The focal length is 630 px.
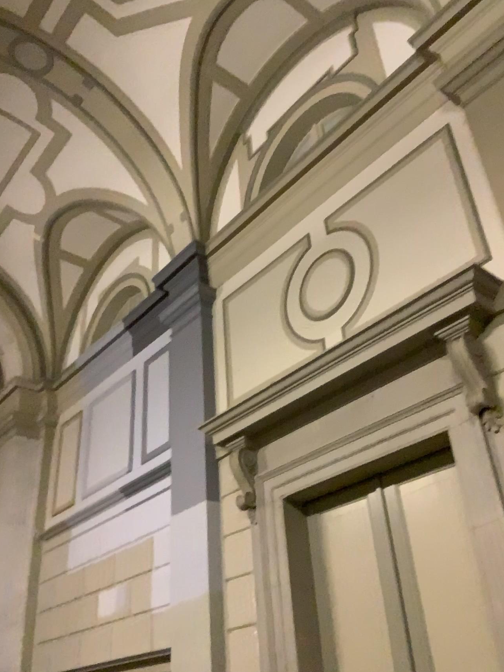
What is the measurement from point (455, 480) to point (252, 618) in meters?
1.87

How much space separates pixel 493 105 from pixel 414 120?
2.81 feet

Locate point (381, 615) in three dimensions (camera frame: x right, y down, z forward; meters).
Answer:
(0.84, 1.81, 4.06)

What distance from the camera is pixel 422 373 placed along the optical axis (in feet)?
13.2

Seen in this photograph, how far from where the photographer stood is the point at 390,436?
413 cm

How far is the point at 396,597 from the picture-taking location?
4014 millimetres

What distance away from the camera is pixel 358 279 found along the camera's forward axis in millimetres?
4850

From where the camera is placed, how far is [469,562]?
3685 millimetres

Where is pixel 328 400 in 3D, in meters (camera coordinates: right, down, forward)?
(0.56, 0.47, 4.60)

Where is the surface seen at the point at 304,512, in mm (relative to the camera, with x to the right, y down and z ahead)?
(412, 1364, 4856)

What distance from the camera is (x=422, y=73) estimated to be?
15.8 feet

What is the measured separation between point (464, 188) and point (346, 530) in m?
2.52

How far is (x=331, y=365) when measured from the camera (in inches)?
172

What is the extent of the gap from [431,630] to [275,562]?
1.24 meters

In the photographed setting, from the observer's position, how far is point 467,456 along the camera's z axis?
3646mm

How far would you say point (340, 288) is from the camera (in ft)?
16.4
